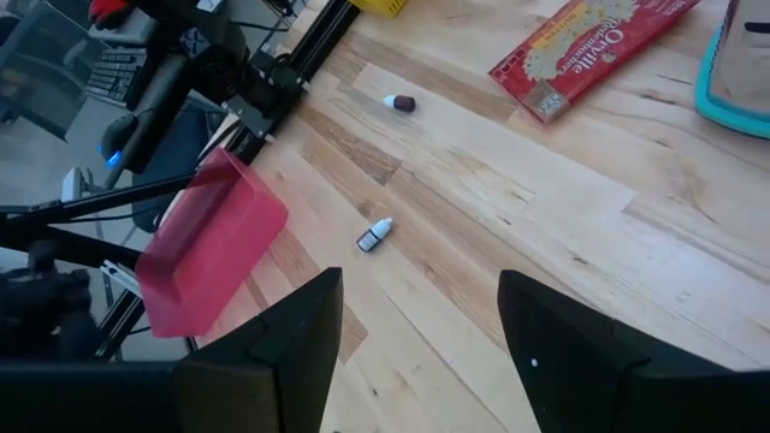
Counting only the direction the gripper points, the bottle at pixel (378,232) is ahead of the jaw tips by 31.5 centimetres.
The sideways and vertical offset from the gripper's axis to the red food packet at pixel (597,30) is 19.4 centimetres right and 9.4 centimetres up.
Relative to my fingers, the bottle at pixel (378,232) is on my left.
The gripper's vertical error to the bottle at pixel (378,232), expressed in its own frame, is 11.6 centimetres down.
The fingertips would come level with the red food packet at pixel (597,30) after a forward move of 32.4 centimetres.
